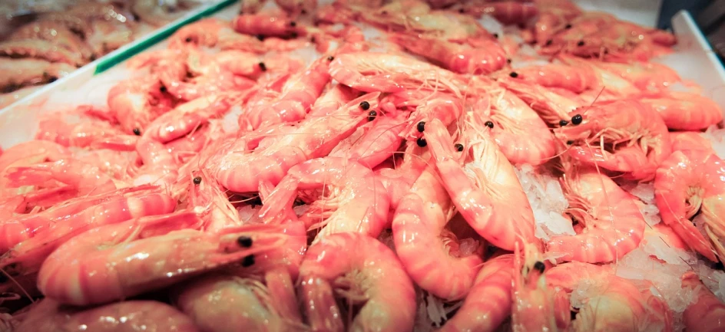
Q1. Depth reading at the shrimp seen at (146,258)? Roughly is fine.
A1. 22 centimeters

